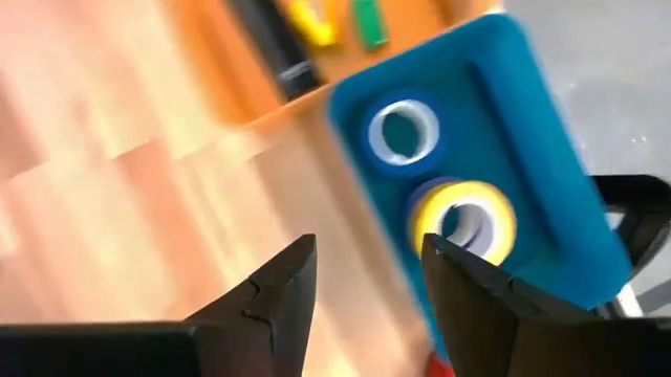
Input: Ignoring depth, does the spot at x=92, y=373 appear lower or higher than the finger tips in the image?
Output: lower
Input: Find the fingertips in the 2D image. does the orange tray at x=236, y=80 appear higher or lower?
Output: higher
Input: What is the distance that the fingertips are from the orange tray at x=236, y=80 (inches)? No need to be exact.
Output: approx 8 in
